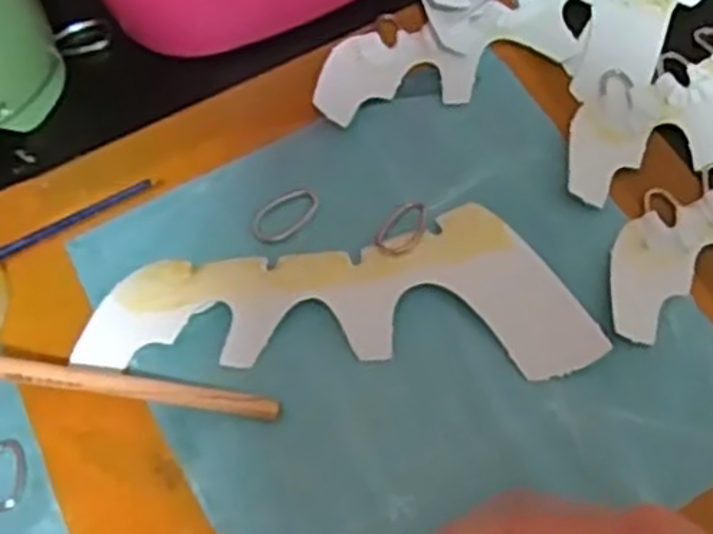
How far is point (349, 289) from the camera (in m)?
0.40
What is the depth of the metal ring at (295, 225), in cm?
42.6
